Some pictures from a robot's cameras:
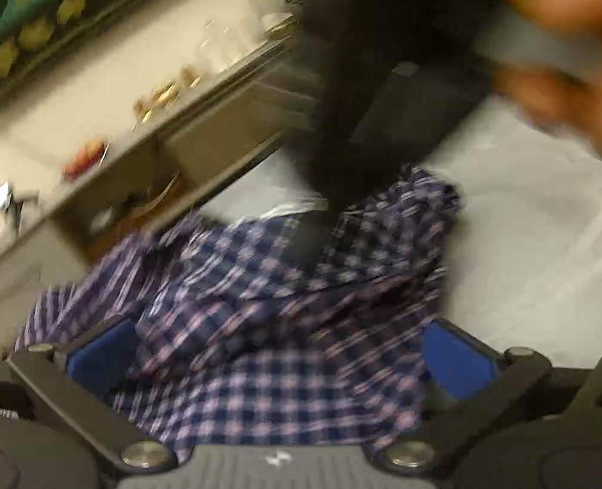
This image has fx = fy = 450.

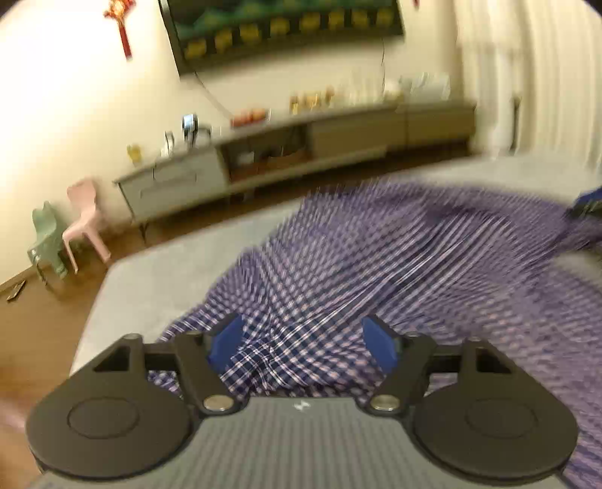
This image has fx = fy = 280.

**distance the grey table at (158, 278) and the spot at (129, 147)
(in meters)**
1.49 metres

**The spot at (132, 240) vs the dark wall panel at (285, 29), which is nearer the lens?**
the dark wall panel at (285, 29)

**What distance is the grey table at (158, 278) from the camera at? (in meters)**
0.42 metres

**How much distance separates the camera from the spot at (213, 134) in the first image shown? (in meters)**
1.50 metres

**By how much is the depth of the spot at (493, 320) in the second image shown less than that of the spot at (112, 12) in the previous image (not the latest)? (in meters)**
1.20 metres

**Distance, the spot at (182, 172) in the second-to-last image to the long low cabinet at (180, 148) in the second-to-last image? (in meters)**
0.09 metres

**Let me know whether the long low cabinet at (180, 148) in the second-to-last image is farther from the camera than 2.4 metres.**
no

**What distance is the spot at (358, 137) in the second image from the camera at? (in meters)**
1.43 metres

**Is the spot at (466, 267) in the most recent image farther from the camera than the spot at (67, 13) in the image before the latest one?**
no

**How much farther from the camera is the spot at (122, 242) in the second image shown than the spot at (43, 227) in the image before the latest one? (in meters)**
0.26 metres

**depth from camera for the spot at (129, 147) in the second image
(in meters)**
1.43 metres

